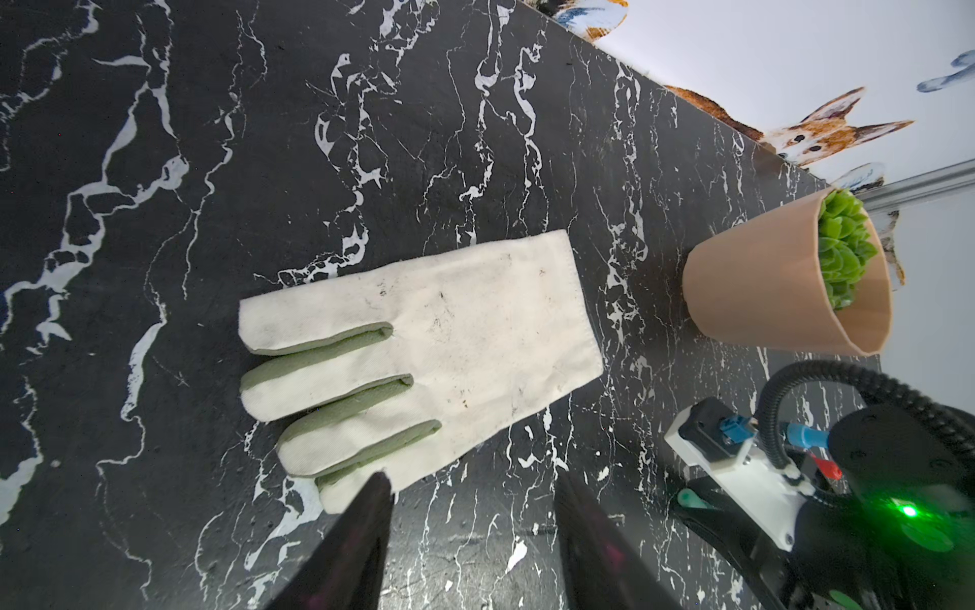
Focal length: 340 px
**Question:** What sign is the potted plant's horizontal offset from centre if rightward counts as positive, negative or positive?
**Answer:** positive

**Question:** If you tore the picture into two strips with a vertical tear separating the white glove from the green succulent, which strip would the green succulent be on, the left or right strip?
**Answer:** right

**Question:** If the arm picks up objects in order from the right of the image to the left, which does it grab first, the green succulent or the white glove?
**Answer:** the green succulent

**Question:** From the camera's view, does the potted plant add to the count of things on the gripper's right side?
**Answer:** yes

